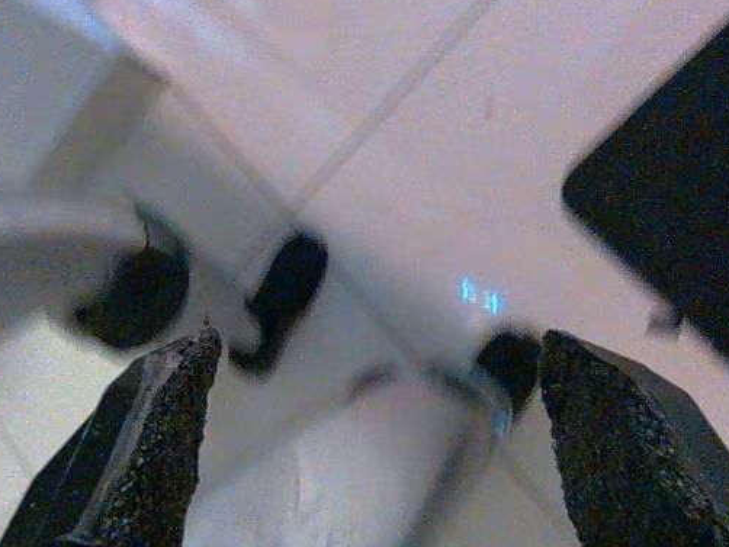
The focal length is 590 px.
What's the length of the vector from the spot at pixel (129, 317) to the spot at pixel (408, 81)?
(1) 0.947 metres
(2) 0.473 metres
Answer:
(2)
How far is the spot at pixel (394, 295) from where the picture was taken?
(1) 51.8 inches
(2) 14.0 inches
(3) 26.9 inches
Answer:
(3)
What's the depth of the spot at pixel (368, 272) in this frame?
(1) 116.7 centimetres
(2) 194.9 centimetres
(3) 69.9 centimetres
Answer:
(3)
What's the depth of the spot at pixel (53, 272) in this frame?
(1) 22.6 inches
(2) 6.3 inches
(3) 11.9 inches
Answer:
(3)
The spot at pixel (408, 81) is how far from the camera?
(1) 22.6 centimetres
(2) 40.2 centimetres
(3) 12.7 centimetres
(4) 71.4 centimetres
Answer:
(4)
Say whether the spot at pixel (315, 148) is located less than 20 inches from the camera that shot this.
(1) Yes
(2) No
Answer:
(2)
